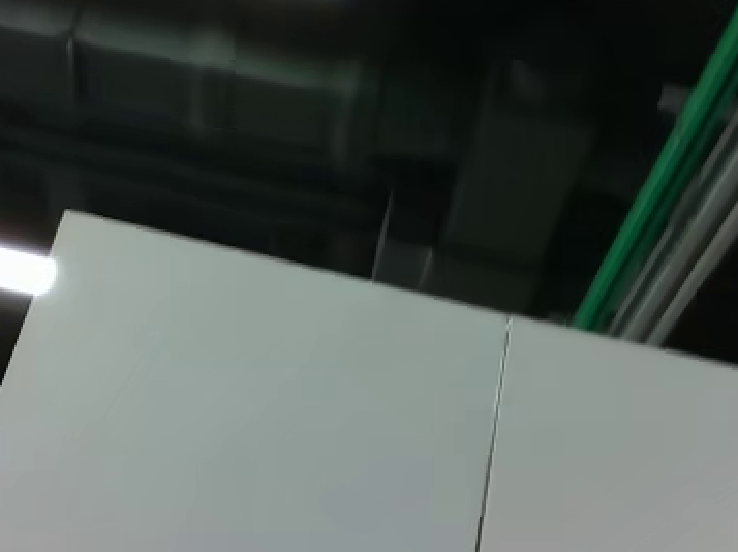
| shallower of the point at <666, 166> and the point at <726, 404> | the point at <726, 404> |
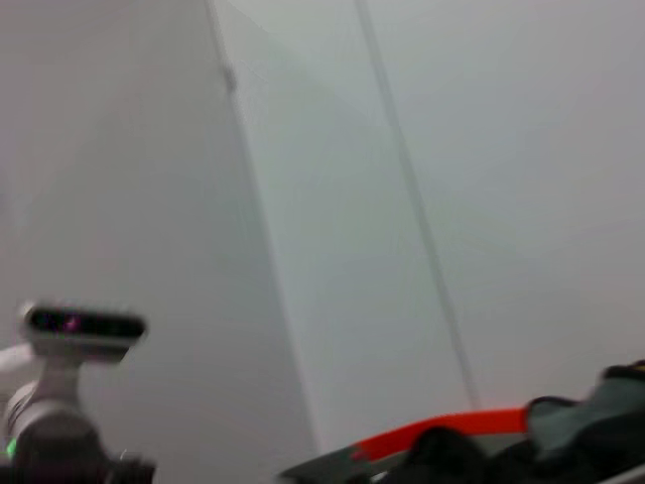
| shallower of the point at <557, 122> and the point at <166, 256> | the point at <557, 122> |
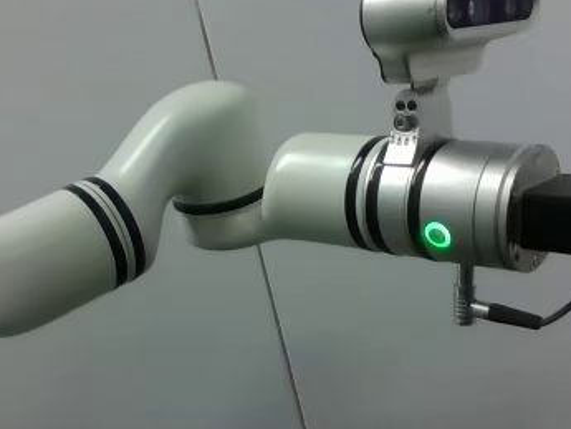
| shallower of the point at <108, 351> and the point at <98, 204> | the point at <98, 204> |
